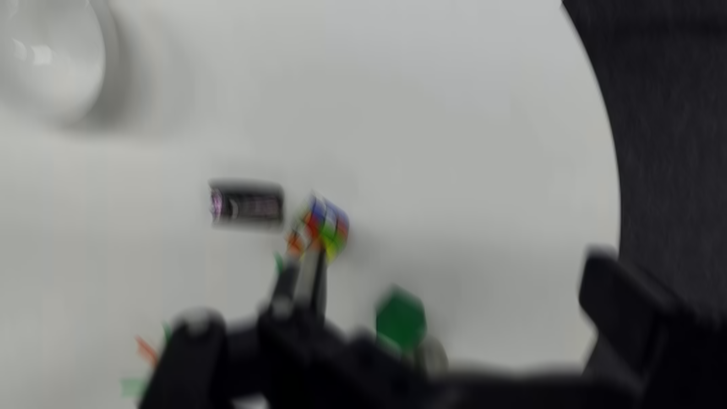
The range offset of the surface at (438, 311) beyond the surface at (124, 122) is 10.7 cm.
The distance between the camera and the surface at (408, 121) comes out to 57.8 cm.
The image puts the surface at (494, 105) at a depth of 56.5 cm.
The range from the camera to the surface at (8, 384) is 75.0 cm.
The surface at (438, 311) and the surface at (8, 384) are 66.4 cm apart.
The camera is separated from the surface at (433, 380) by 8.6 cm.
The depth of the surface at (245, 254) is 65.7 cm.
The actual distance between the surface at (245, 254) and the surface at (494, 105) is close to 36.5 cm.
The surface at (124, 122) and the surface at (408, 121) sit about 33.2 cm from each other.
